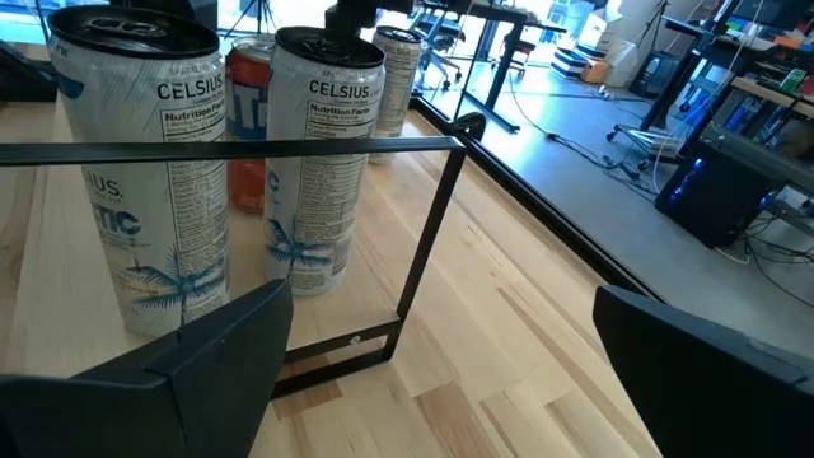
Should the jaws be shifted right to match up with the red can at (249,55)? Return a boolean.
false
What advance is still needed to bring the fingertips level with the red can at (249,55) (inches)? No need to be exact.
8
